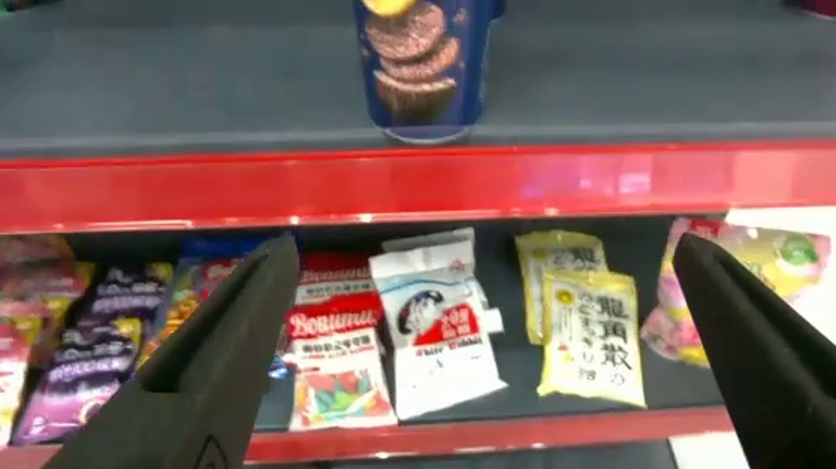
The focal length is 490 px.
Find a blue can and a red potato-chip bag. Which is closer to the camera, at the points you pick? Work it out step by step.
Blue can: pixel (422, 35), depth ≈ 21.7 cm
Red potato-chip bag: pixel (343, 399), depth ≈ 60.0 cm
Compare the depths: 21.7 < 60.0
Closer to the camera: blue can
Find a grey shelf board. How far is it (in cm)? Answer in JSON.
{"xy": [142, 75], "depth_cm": 30.6}
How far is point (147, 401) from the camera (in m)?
0.075
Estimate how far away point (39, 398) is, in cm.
60.6
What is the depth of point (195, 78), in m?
0.302
